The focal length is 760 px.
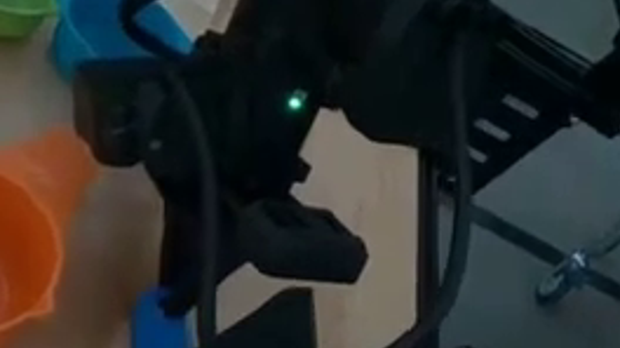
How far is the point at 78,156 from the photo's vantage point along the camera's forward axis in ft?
1.313

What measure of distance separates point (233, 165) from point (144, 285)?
13.2 centimetres

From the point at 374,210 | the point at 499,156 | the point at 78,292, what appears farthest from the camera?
the point at 499,156

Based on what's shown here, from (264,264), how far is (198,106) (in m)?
0.077

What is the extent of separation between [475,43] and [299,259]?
0.389 ft

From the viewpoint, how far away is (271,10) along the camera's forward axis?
336mm

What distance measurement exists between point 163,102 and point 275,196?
6.6cm

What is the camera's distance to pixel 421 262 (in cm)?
58.2

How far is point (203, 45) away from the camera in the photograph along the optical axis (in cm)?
38.1

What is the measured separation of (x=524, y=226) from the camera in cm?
226.2

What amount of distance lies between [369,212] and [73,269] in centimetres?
22.9

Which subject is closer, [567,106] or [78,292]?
[78,292]

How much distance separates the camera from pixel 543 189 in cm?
245.0

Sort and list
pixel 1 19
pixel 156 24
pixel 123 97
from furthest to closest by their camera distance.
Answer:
pixel 156 24
pixel 1 19
pixel 123 97

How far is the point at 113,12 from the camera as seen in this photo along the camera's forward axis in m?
0.508

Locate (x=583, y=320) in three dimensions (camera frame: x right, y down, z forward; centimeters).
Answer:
(81.5, 43.8, 216.8)

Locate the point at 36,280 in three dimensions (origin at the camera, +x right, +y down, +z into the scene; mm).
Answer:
(-123, 49, 365)

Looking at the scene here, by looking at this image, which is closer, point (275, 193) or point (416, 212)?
point (275, 193)

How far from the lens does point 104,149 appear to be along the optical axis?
1.107 feet

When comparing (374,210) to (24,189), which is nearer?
(24,189)

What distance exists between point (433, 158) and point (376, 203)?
0.093 m

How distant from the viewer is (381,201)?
0.598m

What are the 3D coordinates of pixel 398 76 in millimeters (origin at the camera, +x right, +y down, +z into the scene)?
(36, -38, 301)
